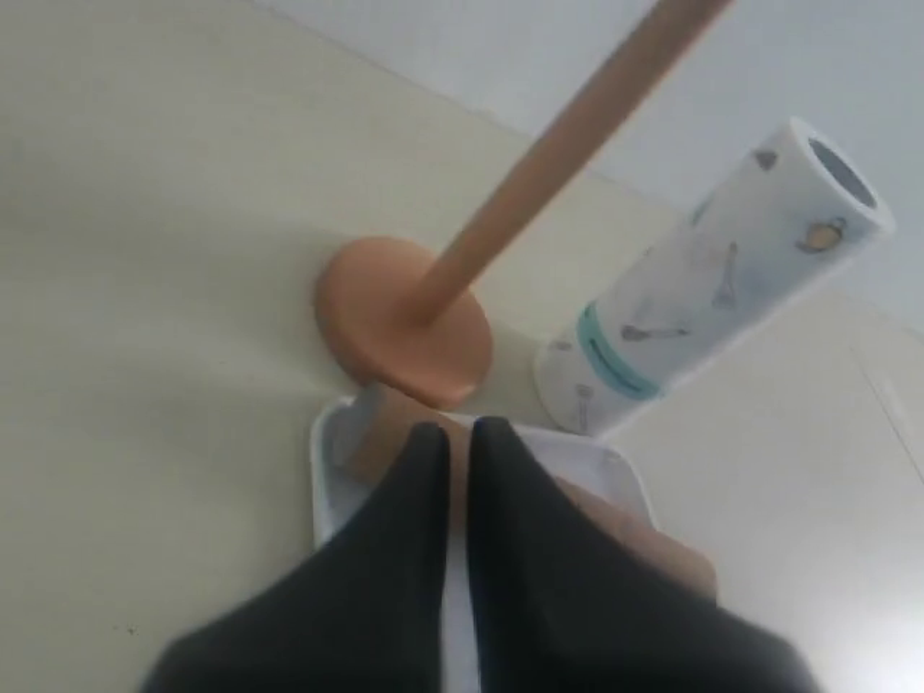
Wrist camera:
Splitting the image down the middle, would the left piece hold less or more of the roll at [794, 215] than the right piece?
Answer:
Less
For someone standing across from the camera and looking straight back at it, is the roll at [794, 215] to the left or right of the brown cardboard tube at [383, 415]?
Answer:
Left
